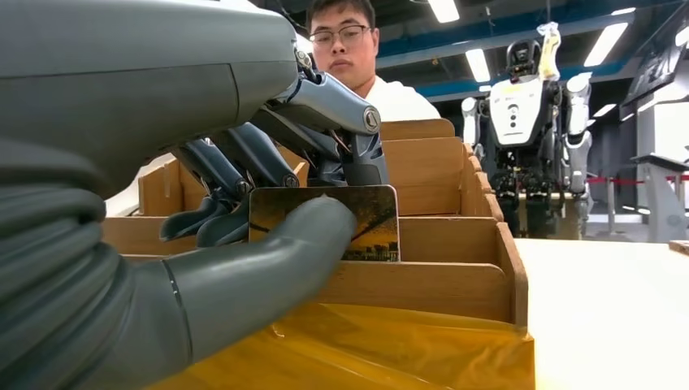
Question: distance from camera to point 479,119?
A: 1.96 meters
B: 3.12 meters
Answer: A: 1.96 meters

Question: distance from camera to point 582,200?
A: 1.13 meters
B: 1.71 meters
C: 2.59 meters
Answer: B: 1.71 meters

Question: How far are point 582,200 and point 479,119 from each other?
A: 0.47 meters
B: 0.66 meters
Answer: B: 0.66 meters

